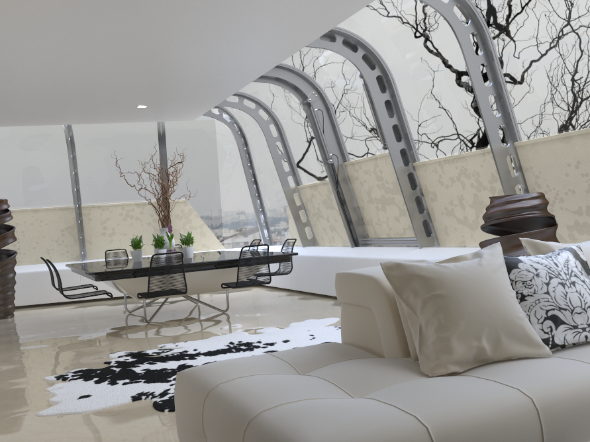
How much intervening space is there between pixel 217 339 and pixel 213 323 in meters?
1.11

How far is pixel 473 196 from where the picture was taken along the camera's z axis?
6203 millimetres

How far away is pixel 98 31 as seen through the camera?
16.7 feet

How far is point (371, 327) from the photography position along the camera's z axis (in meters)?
2.94

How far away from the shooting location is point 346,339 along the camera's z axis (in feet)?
10.4

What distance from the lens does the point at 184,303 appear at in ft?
30.3

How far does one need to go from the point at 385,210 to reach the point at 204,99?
2.88m

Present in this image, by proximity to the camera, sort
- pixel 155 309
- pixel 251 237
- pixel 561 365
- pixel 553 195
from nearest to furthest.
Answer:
pixel 561 365 → pixel 553 195 → pixel 155 309 → pixel 251 237

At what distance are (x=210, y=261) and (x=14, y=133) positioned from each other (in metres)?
5.28

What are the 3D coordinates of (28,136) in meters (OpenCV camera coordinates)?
(-4.55, -1.44, 10.07)

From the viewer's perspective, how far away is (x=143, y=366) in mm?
4995

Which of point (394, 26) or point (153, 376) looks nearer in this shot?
point (153, 376)

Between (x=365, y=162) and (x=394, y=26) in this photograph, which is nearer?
(x=394, y=26)

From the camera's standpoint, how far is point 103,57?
19.2 feet

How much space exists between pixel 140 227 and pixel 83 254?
3.73 ft

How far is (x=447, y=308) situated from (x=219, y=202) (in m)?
9.00

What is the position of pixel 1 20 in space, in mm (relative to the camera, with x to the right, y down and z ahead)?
(-2327, -1594, 4681)

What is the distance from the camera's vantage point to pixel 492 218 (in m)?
4.60

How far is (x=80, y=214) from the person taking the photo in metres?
10.6

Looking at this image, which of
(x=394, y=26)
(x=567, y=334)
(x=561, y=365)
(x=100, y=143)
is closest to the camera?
(x=561, y=365)

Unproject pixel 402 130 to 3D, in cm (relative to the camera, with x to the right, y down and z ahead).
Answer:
(126, -107, 687)

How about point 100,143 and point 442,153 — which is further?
point 100,143

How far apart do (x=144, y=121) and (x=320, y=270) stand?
143 inches
